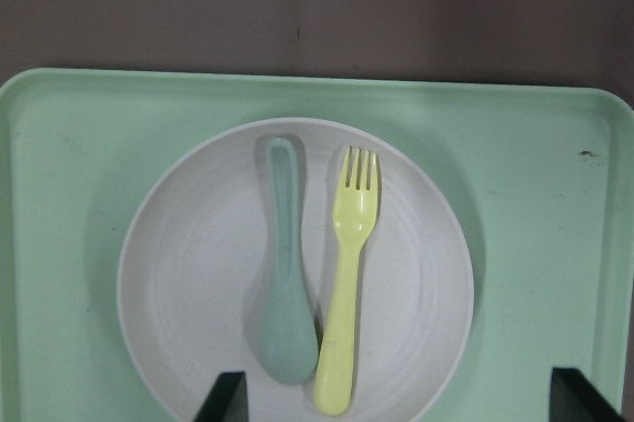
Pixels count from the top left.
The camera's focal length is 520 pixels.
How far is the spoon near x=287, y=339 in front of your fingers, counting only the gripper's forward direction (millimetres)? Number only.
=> 148
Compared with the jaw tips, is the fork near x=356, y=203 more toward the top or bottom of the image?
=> top
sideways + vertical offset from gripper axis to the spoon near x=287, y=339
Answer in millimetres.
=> left by 56 / down by 43
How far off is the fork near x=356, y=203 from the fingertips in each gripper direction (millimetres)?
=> left by 14 / up by 41 / forward by 144
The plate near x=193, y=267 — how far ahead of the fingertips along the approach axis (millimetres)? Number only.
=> 148
